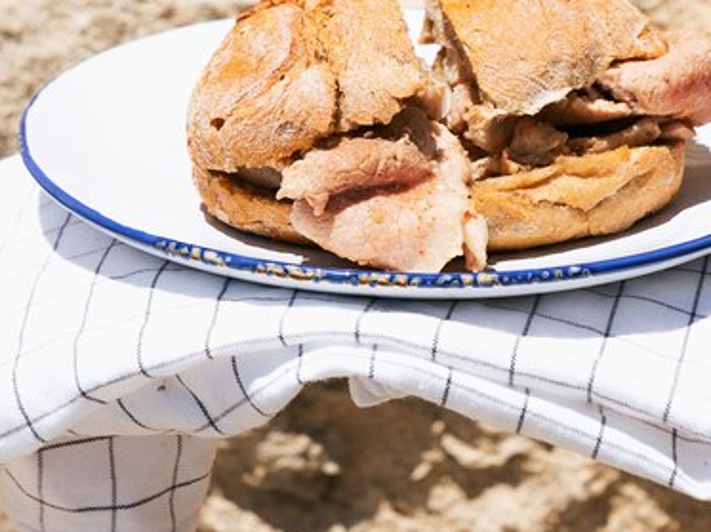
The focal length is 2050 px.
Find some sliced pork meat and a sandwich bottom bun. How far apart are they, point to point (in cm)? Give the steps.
Sliced pork meat: pixel (391, 208), depth ≈ 61.7 cm
Sandwich bottom bun: pixel (504, 199), depth ≈ 62.8 cm
Difference in the image plane ≈ 3.5 cm
Depth difference = 62.8 - 61.7 = 1.1 cm
Distance = √(difference in the image plane² + depth difference²) = √(3.5² + 1.1²) = 3.7 cm
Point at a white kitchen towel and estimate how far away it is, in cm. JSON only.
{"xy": [235, 357], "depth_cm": 62.3}
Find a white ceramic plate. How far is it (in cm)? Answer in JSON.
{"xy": [159, 203], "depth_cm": 67.7}
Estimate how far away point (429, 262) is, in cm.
60.9
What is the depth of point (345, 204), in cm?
62.1
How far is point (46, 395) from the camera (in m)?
0.625
